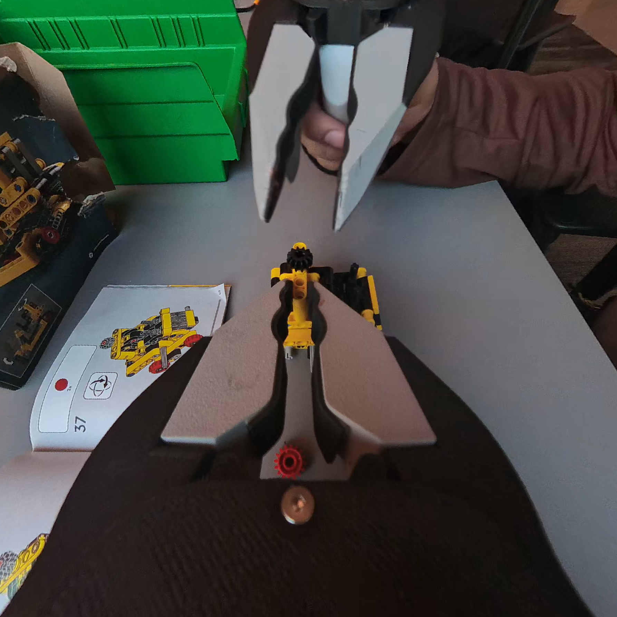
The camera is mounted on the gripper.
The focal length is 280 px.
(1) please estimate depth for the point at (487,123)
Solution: 25.3 centimeters
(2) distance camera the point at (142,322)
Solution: 19.5 centimeters
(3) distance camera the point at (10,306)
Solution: 16.2 centimeters
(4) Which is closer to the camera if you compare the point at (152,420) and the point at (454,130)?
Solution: the point at (152,420)
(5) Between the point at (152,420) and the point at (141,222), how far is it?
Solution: 24.8 centimeters
